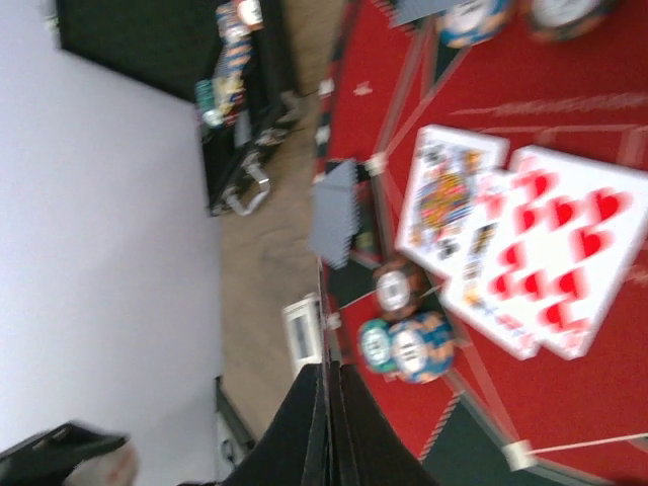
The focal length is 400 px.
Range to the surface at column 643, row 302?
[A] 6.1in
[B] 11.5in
A
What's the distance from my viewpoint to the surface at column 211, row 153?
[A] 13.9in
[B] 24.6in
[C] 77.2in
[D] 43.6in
B
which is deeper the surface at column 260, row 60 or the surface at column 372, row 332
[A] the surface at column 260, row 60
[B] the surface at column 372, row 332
A
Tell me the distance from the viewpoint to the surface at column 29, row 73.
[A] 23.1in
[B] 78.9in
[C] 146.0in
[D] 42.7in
A
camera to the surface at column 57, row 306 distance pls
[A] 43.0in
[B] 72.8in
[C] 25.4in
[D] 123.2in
C
